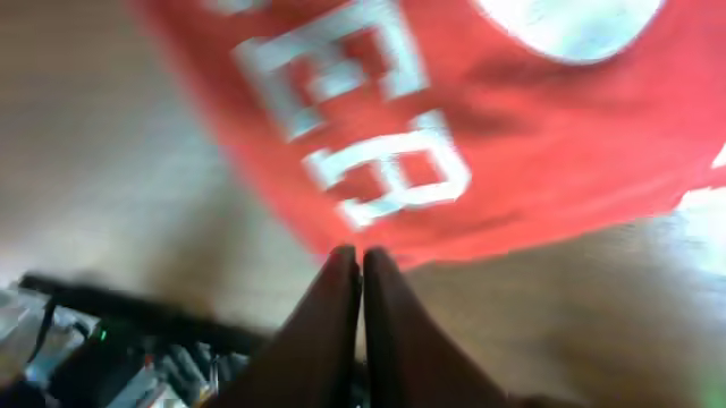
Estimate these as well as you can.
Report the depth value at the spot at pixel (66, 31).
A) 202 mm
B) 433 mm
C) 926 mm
A

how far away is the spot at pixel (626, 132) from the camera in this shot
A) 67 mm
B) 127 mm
B

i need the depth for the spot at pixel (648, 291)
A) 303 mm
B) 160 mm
B

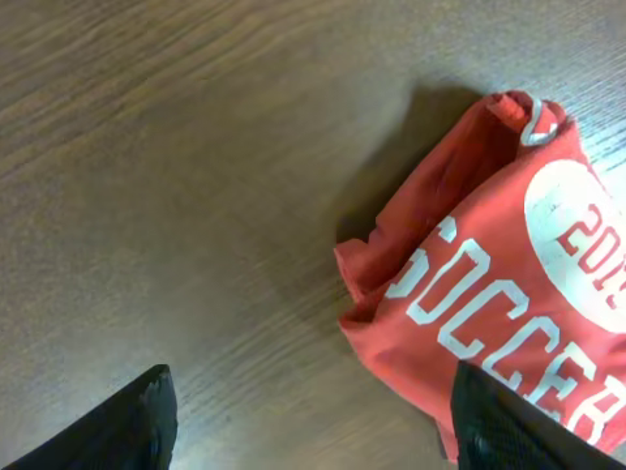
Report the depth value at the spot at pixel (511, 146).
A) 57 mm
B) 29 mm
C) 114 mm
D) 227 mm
D

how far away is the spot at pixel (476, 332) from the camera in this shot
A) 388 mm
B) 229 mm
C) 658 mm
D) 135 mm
B

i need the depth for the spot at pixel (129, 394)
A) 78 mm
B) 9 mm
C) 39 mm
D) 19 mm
A

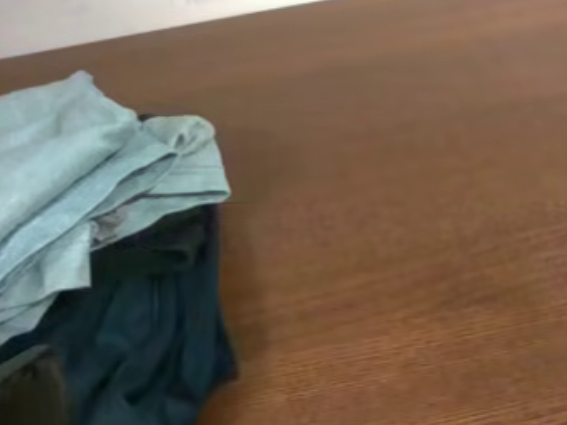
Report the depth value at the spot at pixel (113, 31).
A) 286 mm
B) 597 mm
B

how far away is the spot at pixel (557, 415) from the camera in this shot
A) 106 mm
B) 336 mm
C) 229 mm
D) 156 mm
C

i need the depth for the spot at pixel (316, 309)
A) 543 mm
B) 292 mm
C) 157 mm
B

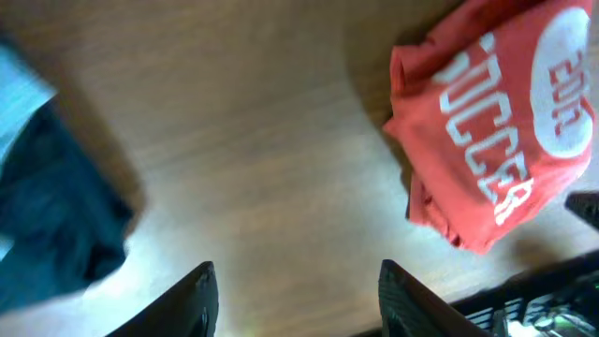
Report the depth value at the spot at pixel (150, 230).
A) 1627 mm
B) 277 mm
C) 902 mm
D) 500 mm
B

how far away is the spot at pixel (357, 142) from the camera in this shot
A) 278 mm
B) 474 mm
A

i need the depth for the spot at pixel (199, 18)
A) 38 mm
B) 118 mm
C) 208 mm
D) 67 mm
C

